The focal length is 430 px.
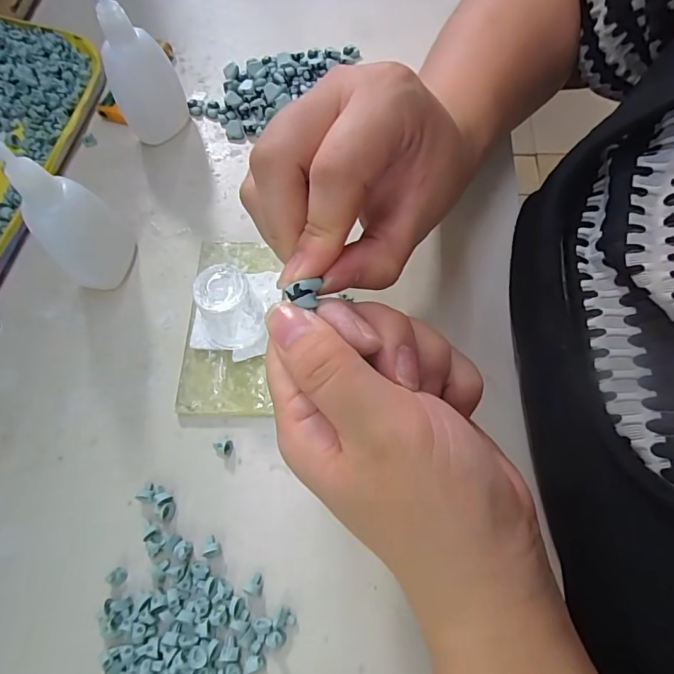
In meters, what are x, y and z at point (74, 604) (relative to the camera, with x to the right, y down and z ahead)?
(-0.123, 0.125, 0.202)

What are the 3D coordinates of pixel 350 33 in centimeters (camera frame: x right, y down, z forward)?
(1.1, -24.5, 34.9)

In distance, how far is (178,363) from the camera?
0.240m

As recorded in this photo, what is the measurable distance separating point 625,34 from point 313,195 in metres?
0.226

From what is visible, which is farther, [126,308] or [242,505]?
[126,308]

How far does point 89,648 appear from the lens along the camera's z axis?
19.2 cm

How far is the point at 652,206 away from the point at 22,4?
1.588ft

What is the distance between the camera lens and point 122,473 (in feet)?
0.724

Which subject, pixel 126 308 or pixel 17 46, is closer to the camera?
pixel 126 308

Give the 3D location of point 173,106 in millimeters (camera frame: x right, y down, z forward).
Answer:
(-112, -158, 296)

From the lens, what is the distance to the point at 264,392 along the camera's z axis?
230 millimetres

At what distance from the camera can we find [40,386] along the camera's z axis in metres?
0.238

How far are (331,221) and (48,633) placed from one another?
0.227 m

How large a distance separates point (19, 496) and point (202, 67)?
1.047 ft

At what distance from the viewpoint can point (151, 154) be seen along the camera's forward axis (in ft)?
0.999

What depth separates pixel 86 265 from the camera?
240mm

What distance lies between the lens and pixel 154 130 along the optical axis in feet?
0.979

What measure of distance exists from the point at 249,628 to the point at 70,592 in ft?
0.292

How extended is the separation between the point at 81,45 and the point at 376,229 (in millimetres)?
332

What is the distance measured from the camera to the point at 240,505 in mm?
214

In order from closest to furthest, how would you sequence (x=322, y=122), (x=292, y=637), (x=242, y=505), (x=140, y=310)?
(x=322, y=122)
(x=292, y=637)
(x=242, y=505)
(x=140, y=310)

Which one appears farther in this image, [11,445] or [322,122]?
[11,445]

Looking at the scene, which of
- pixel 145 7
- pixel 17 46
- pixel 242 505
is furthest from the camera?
pixel 145 7
